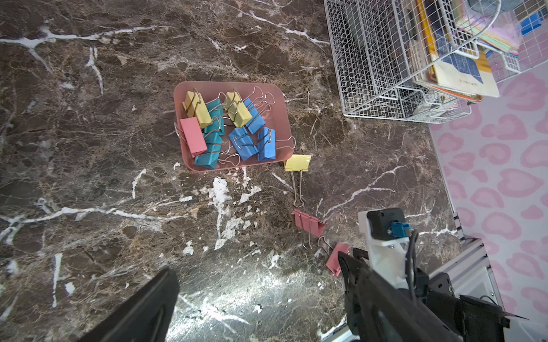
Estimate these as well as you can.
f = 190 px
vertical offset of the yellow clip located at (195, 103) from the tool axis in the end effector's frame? Move 4.0cm up.
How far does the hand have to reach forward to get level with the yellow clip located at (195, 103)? Close to 24.4cm.
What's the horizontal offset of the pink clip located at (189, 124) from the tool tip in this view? 11.6cm to the left or so.
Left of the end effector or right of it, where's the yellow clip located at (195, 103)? Left, judging by the image.
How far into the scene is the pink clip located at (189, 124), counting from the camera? Roughly 28.5cm from the viewpoint.
